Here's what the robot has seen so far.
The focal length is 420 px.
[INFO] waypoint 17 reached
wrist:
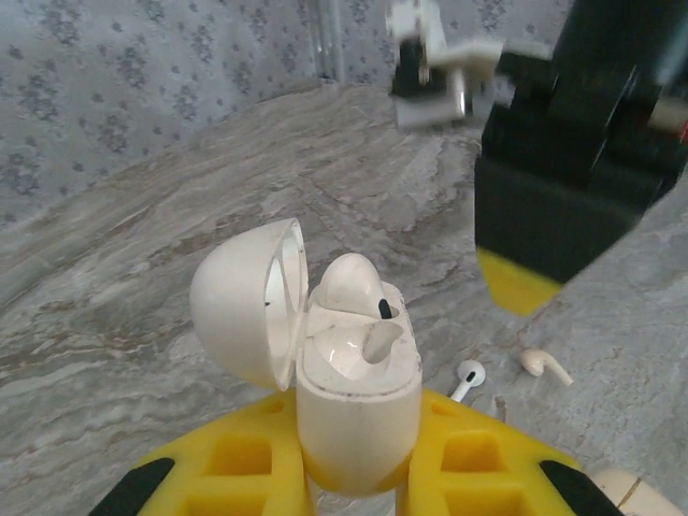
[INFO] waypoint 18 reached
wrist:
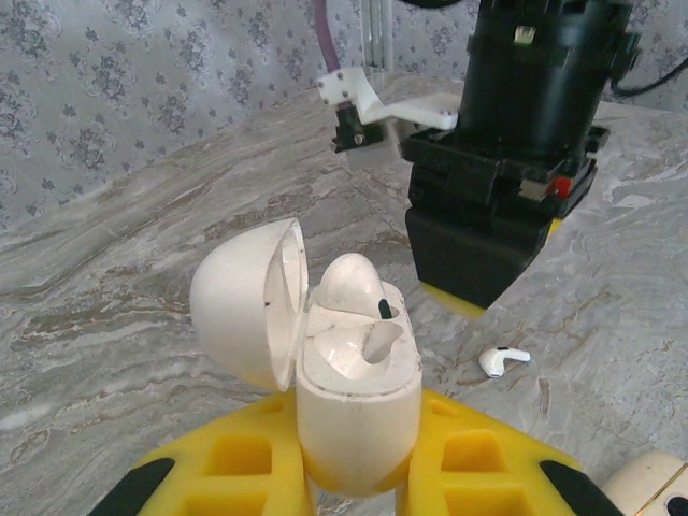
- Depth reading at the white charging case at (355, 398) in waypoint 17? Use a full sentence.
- From the lens, the white charging case at (355, 398) in waypoint 17 is about 0.059 m away.
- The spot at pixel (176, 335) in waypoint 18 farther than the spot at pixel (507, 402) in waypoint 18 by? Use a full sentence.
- The depth of the spot at pixel (176, 335) in waypoint 18 exceeds that of the spot at pixel (507, 402) in waypoint 18 by 0.062 m.
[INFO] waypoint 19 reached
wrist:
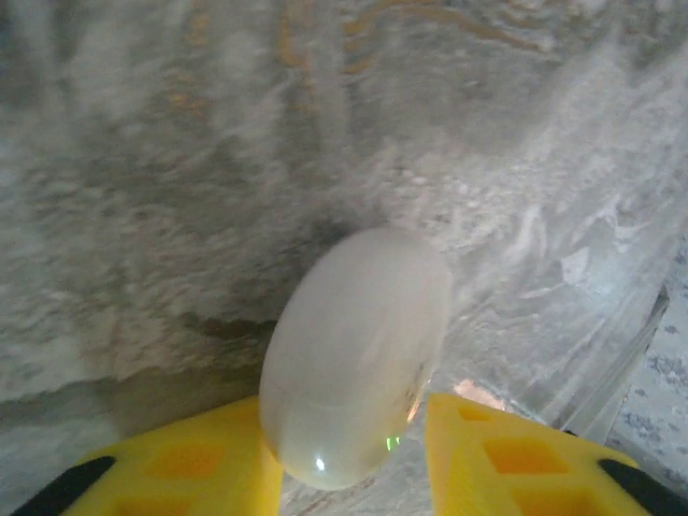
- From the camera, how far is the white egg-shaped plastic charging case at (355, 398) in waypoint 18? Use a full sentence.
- The white egg-shaped plastic charging case at (355, 398) in waypoint 18 lies at roughly 0.059 m from the camera.
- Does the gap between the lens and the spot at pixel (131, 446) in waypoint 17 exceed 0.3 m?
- no
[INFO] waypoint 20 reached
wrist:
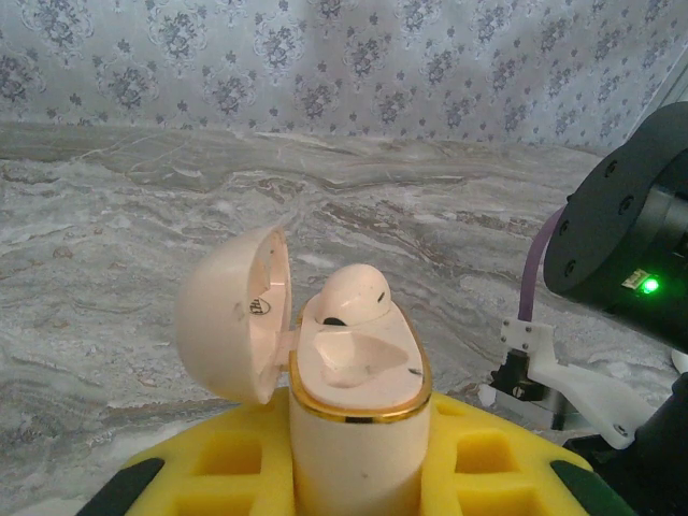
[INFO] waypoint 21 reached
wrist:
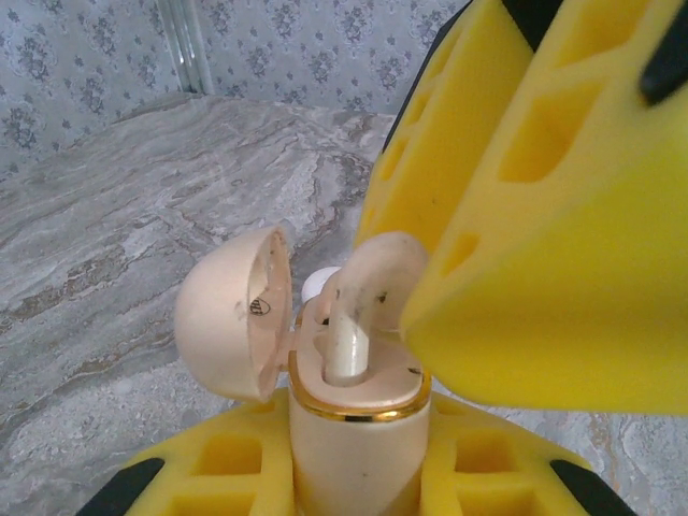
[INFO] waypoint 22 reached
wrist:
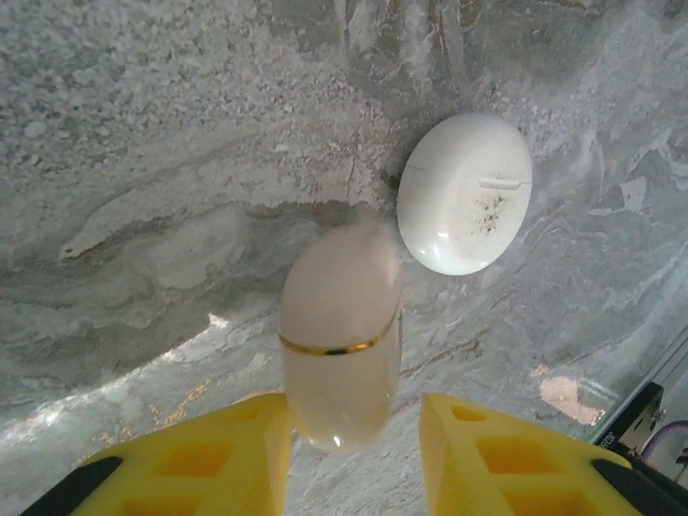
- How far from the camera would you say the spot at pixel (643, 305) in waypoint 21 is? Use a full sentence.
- The z-distance from the camera to the spot at pixel (643, 305) in waypoint 21 is 0.034 m.
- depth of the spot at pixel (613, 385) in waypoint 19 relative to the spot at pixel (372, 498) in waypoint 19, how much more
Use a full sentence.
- Compared with the spot at pixel (372, 498) in waypoint 19, the spot at pixel (613, 385) in waypoint 19 is farther from the lens by 0.297 m.
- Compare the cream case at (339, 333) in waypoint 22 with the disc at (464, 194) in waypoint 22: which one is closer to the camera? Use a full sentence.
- Between the cream case at (339, 333) in waypoint 22 and the disc at (464, 194) in waypoint 22, the lens is nearest to the cream case.
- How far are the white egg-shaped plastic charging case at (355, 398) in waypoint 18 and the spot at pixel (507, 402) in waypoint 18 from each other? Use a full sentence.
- The spot at pixel (507, 402) in waypoint 18 lies at a distance from the white egg-shaped plastic charging case at (355, 398) in waypoint 18 of about 0.216 m.
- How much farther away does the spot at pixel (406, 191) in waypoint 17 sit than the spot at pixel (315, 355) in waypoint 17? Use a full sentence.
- Seen from the camera, the spot at pixel (406, 191) in waypoint 17 lies further off than the spot at pixel (315, 355) in waypoint 17 by about 0.364 m.
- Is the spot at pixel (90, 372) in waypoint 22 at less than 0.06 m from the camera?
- no
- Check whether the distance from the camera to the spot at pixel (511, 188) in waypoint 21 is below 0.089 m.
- yes
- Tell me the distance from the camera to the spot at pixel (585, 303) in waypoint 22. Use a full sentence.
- The z-distance from the camera to the spot at pixel (585, 303) in waypoint 22 is 0.238 m.
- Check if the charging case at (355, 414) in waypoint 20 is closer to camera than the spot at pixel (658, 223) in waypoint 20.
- yes
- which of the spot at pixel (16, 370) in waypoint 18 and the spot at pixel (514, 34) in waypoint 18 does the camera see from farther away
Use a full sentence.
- Comparing the spot at pixel (16, 370) in waypoint 18 with the spot at pixel (514, 34) in waypoint 18, the object at greater depth is the spot at pixel (16, 370) in waypoint 18.
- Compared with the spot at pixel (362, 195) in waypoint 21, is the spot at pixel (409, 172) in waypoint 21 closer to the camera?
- yes
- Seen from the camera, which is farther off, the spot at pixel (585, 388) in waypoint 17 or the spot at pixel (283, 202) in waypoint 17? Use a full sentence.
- Comparing the spot at pixel (283, 202) in waypoint 17 and the spot at pixel (585, 388) in waypoint 17, the more distant object is the spot at pixel (283, 202) in waypoint 17.
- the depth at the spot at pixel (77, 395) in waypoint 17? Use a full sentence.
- The range from the camera to the spot at pixel (77, 395) in waypoint 17 is 0.274 m.
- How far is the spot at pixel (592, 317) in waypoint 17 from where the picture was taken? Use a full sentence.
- Seen from the camera, the spot at pixel (592, 317) in waypoint 17 lies at a depth of 0.289 m.
